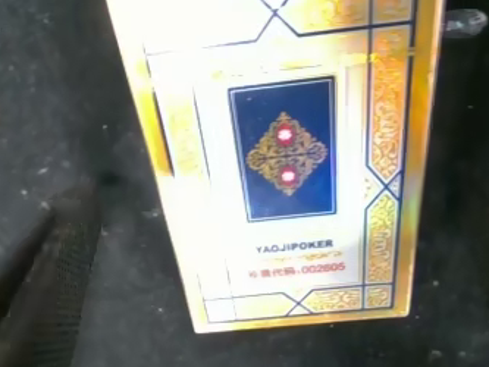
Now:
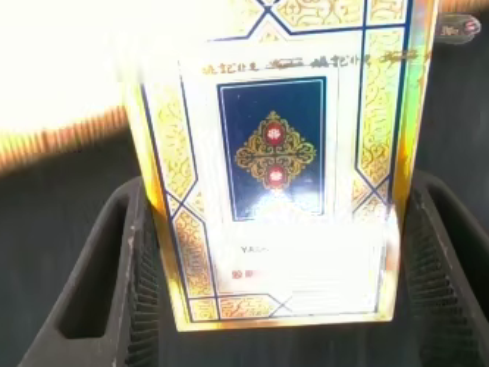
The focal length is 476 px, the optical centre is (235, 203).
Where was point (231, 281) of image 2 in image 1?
moved
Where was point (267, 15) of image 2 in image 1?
moved
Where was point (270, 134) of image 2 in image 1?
moved
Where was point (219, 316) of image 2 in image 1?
moved
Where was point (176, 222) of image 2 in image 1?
moved
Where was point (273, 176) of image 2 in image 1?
moved
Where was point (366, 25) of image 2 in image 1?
moved
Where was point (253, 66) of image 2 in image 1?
moved
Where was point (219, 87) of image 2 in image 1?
moved
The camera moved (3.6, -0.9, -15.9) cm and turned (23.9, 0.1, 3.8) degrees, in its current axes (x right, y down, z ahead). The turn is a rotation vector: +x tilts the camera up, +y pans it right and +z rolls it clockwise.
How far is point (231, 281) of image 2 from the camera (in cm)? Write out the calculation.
Same point in image 1: it moved, so can't triangulate
Estimated depth ≈ 11.5 cm
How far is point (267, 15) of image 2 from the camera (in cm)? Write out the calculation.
Same point in image 1: it moved, so can't triangulate
Estimated depth ≈ 8.2 cm
